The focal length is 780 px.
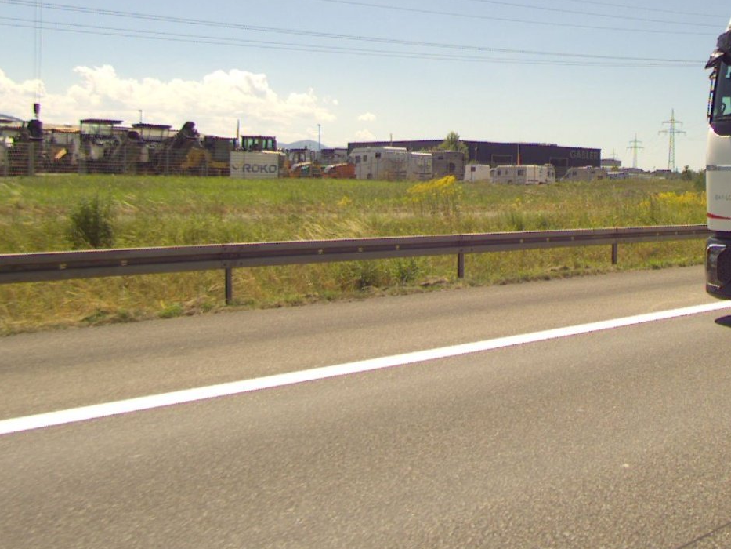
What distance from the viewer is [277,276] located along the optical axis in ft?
44.2

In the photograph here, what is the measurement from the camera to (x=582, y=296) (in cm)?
1046

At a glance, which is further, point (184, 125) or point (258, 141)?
point (258, 141)

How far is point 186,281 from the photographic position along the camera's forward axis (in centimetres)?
1262

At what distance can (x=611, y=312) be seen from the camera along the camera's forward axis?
903 centimetres

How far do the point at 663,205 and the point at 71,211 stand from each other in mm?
16007

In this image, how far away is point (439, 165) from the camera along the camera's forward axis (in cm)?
6643

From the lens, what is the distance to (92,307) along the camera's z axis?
11.2 metres

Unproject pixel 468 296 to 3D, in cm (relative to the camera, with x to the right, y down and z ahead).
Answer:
(140, 28, 1051)

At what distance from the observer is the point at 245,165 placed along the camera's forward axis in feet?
170

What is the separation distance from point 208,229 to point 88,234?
2035 mm

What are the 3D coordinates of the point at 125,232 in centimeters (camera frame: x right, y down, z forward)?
(-391, -70, 1337)

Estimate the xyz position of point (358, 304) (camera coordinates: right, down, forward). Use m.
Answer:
(-0.06, 0.36, 9.94)

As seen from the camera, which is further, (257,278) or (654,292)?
(257,278)

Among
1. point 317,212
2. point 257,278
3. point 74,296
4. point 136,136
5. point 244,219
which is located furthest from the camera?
point 136,136

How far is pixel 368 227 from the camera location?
44.7 ft

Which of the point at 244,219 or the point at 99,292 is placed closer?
the point at 99,292

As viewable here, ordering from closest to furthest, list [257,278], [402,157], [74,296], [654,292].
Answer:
[654,292], [74,296], [257,278], [402,157]

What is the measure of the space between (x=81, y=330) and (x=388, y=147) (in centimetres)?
5468

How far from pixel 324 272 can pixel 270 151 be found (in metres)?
40.6

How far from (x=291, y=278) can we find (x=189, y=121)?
135ft

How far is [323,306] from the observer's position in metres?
9.94

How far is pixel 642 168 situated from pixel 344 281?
69.2 m
